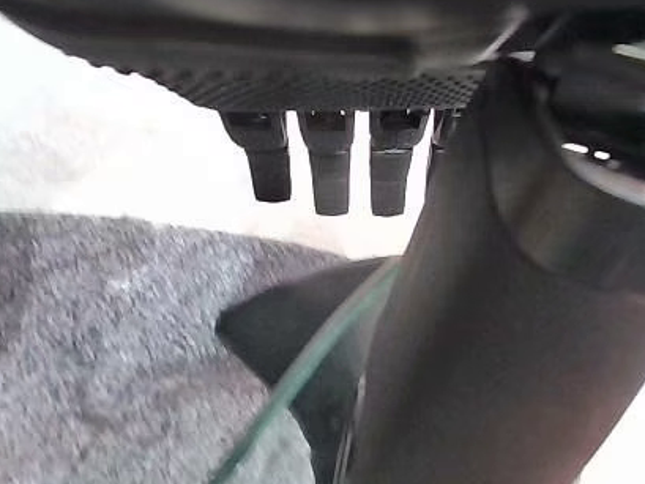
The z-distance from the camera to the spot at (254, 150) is 157 millimeters.
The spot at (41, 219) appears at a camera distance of 476 millimeters.
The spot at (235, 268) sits 579 millimeters from the camera.
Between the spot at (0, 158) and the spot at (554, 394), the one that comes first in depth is the spot at (554, 394).
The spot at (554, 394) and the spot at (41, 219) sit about 511 millimeters from each other.
